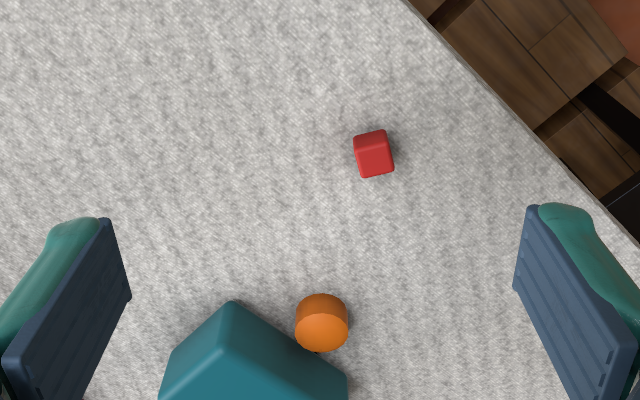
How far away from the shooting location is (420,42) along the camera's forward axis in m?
0.352

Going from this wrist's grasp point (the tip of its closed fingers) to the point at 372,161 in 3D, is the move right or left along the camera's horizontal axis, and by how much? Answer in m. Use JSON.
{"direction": "right", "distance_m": 0.035}

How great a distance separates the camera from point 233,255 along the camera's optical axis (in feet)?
1.442

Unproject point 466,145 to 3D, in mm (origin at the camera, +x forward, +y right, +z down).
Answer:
(389, 103, -38)

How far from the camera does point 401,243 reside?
43.4 centimetres

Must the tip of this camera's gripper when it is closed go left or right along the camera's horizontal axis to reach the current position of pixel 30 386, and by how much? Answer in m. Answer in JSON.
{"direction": "left", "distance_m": 0.050}

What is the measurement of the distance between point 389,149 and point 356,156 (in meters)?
0.022

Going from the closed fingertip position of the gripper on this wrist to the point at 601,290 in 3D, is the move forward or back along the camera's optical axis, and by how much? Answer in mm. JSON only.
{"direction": "back", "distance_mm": 35}

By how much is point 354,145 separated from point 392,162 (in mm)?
28

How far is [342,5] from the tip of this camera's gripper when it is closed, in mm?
243

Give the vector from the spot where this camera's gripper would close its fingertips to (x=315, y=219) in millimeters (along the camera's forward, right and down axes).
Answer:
(286, -3, 3)

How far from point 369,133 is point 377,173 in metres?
0.029

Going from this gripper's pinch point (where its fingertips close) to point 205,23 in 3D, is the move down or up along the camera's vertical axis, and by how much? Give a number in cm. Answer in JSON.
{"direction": "up", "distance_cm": 12.2}

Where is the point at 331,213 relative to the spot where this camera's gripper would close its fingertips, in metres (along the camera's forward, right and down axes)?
(0.283, 0.009, -0.002)

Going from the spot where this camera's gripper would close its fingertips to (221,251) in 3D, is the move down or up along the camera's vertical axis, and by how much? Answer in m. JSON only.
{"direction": "down", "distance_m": 0.028}

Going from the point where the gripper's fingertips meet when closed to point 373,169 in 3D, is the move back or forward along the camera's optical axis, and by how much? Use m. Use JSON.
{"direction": "forward", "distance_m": 0.236}

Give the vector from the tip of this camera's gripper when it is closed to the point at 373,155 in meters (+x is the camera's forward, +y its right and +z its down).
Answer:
(0.231, 0.036, -0.042)

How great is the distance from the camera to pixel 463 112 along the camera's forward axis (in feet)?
1.236

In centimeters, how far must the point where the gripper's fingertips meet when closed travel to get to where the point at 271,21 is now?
24.5

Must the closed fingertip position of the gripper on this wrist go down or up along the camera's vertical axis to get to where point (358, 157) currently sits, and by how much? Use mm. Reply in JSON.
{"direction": "up", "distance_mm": 40}
